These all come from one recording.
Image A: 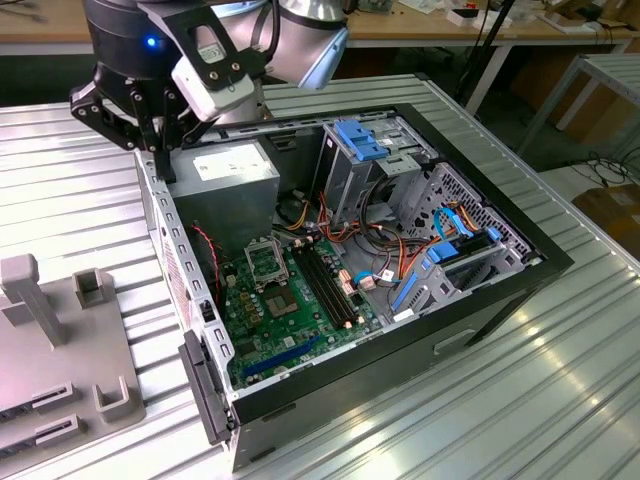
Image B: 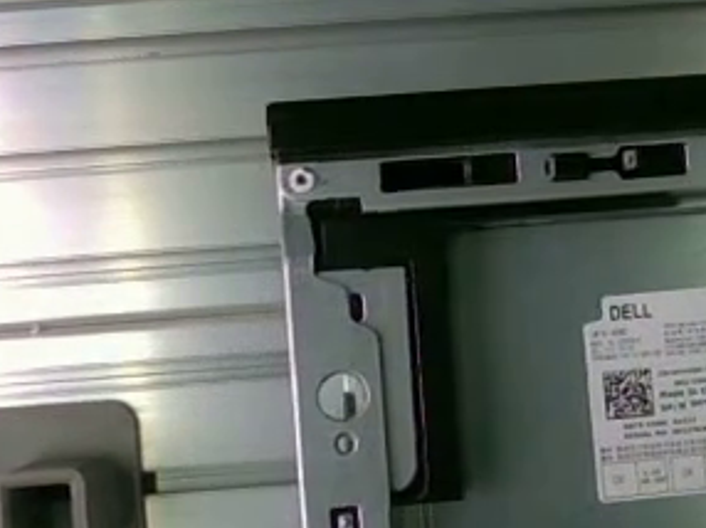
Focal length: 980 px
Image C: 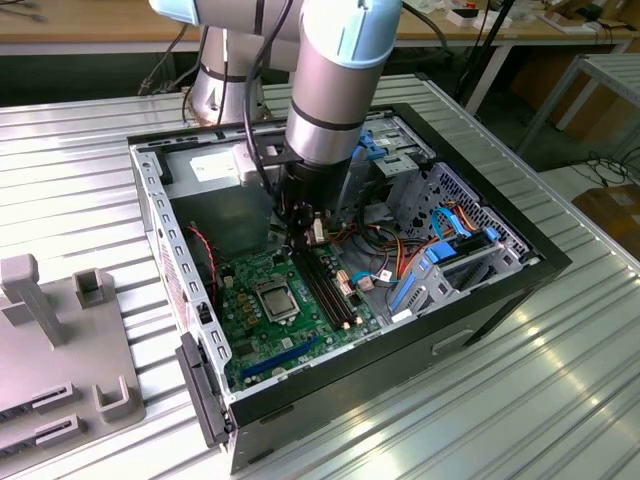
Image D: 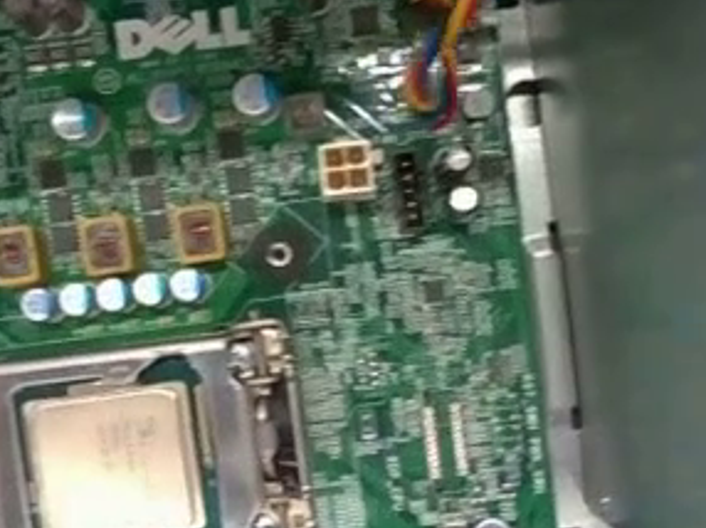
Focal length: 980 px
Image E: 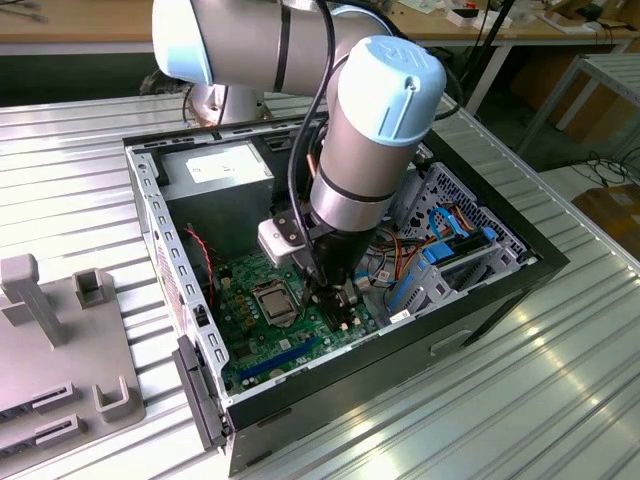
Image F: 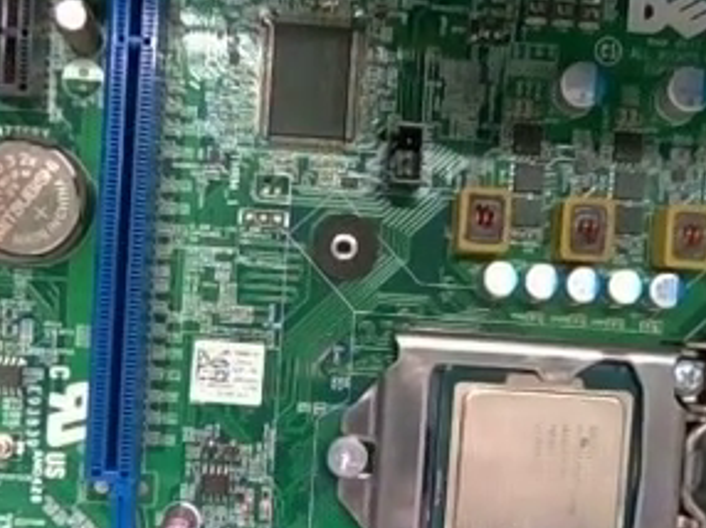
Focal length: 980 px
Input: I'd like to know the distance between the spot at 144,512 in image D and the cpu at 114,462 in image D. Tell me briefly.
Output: Just about 1.2 cm.
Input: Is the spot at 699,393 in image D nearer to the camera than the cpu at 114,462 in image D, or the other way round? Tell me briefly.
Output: The spot at 699,393 in image D, I think.
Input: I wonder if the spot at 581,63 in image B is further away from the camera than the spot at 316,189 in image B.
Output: yes
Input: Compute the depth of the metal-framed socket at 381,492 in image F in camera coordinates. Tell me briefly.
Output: Around 17.6 cm.
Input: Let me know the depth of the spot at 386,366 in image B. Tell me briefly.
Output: Roughly 18.6 cm.
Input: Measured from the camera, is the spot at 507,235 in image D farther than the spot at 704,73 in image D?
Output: yes
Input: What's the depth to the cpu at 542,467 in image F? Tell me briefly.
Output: 17.4 cm.
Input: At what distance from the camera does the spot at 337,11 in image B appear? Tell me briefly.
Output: Around 36.6 cm.
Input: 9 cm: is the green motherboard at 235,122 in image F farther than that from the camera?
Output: yes
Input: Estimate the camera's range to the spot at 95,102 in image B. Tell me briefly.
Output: Somewhere near 36.2 cm.
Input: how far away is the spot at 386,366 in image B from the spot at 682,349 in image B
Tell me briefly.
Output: Roughly 6.4 cm in a straight line.
